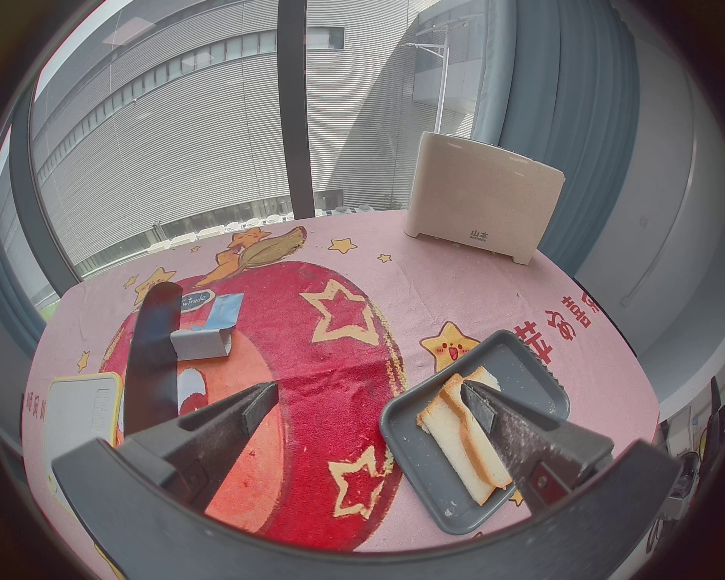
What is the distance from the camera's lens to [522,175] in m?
0.196

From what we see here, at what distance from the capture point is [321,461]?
0.106 meters

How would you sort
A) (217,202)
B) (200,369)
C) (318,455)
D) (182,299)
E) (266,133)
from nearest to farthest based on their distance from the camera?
(318,455) < (200,369) < (182,299) < (266,133) < (217,202)

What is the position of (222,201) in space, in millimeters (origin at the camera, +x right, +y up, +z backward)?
(-448, 286, -520)

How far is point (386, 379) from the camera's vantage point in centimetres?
15.1

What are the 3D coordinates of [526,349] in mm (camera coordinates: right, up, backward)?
(162, -59, -156)

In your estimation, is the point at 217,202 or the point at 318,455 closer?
the point at 318,455

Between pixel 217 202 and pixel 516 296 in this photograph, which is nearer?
pixel 516 296

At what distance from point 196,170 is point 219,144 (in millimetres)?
111

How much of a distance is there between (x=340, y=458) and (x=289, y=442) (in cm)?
3.7

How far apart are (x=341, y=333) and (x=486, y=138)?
69.2 cm

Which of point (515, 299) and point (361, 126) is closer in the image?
point (515, 299)

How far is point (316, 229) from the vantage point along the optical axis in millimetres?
319

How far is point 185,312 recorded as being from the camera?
184mm

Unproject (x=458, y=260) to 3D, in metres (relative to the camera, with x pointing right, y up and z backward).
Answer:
(0.141, 0.044, -0.271)

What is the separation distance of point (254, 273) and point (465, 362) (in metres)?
0.257

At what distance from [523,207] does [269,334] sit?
1.187ft

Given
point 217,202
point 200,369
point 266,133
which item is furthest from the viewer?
point 217,202

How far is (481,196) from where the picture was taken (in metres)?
0.233

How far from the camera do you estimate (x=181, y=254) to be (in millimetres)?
270

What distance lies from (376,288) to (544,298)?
25.2 centimetres

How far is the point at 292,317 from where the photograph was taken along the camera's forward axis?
19.1 centimetres

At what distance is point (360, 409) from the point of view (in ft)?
0.438
